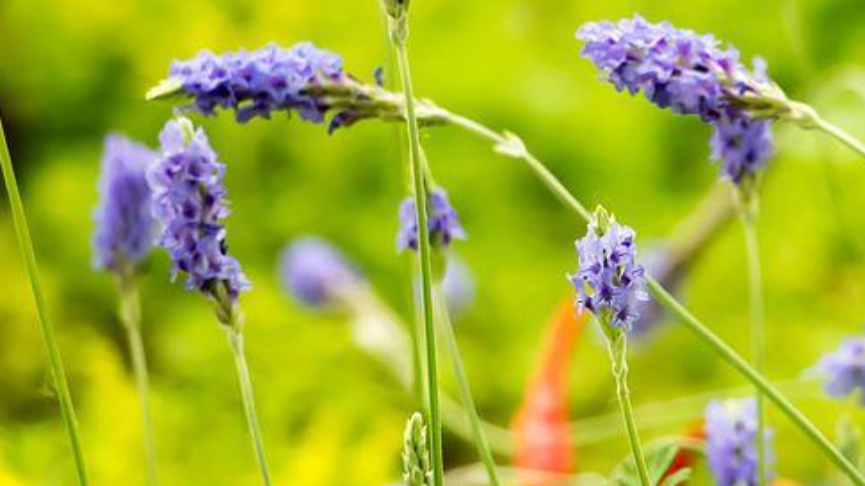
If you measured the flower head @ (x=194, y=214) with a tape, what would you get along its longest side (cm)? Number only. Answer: 3.9
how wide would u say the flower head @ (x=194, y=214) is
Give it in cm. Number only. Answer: 1.4
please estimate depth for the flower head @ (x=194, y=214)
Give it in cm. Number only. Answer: 54.7
